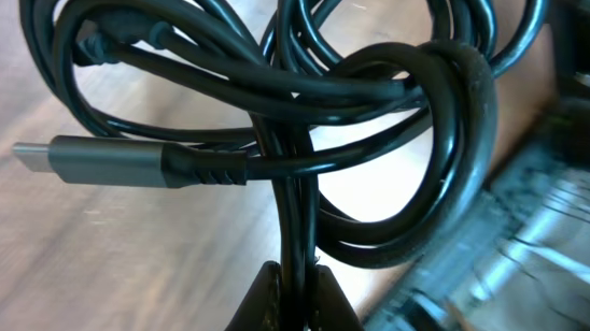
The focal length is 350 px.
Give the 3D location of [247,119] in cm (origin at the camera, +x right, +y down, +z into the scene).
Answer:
(-4.1, -4.0, 30.5)

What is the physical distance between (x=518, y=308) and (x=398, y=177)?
63.54 inches

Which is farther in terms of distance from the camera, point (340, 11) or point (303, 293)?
point (340, 11)

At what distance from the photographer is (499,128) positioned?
360 millimetres

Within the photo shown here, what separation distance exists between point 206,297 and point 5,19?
275mm

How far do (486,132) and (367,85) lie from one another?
27 mm

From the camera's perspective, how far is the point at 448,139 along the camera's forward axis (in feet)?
0.221

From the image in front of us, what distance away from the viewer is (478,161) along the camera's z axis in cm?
6.6

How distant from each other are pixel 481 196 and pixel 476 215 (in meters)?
0.022

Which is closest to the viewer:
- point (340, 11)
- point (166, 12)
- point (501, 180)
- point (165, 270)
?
point (166, 12)

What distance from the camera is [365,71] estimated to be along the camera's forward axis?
8.5cm

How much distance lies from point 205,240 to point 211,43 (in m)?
0.267

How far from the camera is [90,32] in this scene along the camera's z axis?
95 mm

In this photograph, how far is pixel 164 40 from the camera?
0.086 metres

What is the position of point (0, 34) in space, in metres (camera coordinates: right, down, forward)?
(-0.209, -0.093, 0.249)

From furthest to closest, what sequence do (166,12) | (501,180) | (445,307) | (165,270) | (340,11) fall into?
(445,307) → (501,180) → (165,270) → (340,11) → (166,12)

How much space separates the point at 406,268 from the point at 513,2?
0.959ft

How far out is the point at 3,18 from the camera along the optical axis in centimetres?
24.7

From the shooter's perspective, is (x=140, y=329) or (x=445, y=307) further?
(x=445, y=307)

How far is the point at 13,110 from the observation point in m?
0.263

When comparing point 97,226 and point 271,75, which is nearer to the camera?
point 271,75

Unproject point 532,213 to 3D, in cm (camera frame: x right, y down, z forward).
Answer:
(25.7, 5.2, 37.2)

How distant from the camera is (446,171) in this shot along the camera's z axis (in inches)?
2.68
